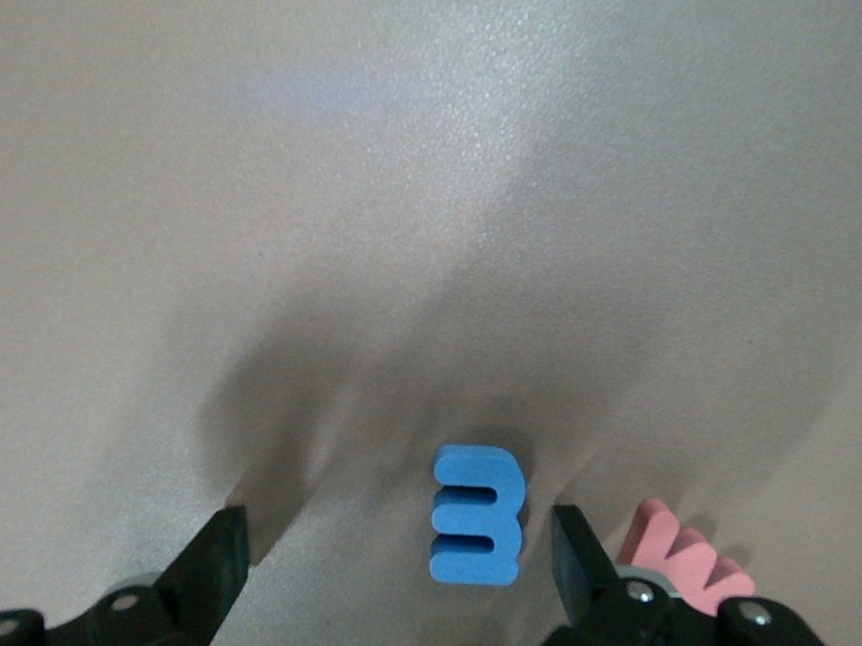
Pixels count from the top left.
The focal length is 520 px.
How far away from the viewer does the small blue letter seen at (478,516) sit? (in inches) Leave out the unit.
5.4
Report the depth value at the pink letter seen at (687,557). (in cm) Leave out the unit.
13.7
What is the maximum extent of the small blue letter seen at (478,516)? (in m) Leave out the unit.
0.038
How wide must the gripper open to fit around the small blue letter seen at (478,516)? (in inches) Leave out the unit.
0.9
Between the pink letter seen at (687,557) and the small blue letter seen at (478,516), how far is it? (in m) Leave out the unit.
0.057
